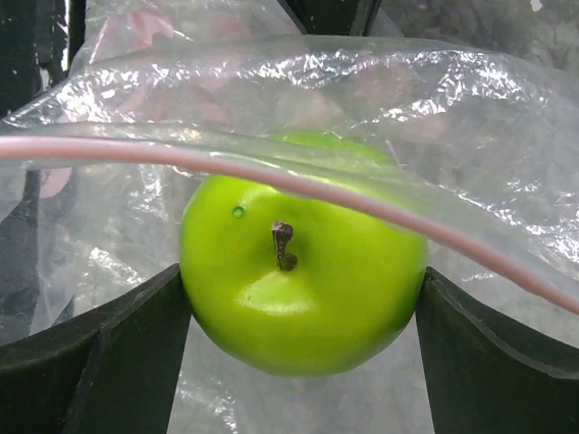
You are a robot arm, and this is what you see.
the surface at x=150, y=305 → the surface at x=542, y=403 length ... 0.088 meters
the surface at x=64, y=350 depth from viewpoint ... 0.079 meters
camera range to the surface at x=150, y=305 ... 0.112 meters
far object the surface at x=542, y=403 vs the surface at x=221, y=295 ... the surface at x=221, y=295
closer one (the surface at x=488, y=82, the surface at x=350, y=29) ... the surface at x=350, y=29
the surface at x=488, y=82 to the surface at x=350, y=288 straight line ... 0.170 meters
the surface at x=350, y=288 camera range ... 0.113 meters
